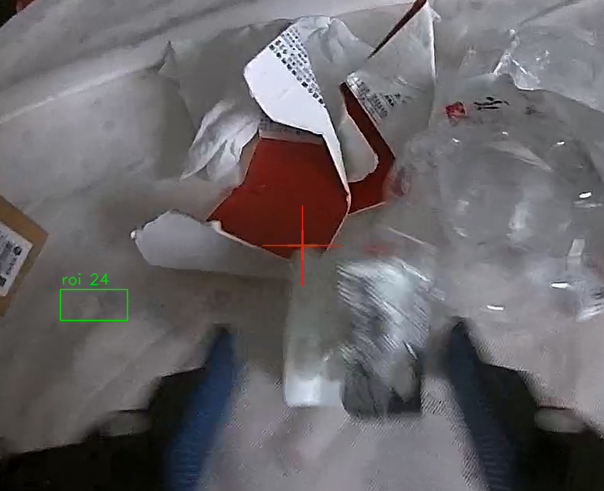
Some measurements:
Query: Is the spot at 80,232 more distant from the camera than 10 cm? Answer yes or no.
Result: yes
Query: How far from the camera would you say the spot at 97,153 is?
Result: From the lens, the spot at 97,153 is about 20.9 cm away.
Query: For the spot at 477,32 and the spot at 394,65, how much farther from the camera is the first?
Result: Taking the spot at 394,65 as the reference, the spot at 477,32 is farther away by 4.4 cm.
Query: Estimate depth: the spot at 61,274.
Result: The picture puts the spot at 61,274 at a depth of 17.6 cm.
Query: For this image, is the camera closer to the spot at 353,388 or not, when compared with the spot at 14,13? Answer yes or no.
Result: yes
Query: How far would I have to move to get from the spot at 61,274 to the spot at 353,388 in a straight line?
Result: Measured point to point, the spot at 61,274 and the spot at 353,388 are 13.0 cm apart.
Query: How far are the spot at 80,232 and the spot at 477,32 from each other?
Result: The Euclidean distance from the spot at 80,232 to the spot at 477,32 measures 19.1 cm.
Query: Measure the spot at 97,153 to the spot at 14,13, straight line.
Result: The spot at 97,153 and the spot at 14,13 are 52.2 cm apart.
